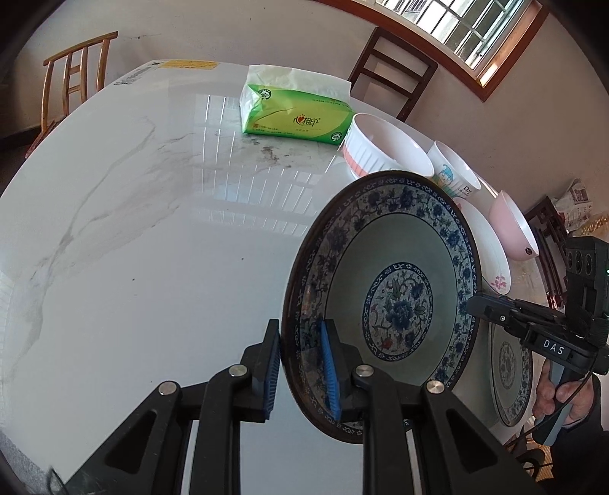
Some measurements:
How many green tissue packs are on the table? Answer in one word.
One
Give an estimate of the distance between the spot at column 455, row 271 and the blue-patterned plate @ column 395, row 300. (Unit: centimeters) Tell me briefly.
7.8 cm or so.
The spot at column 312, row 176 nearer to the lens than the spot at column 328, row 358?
No
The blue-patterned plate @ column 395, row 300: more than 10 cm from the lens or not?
Yes
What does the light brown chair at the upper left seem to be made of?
It seems to be made of wood.
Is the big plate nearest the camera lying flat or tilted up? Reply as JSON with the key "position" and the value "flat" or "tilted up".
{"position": "tilted up"}
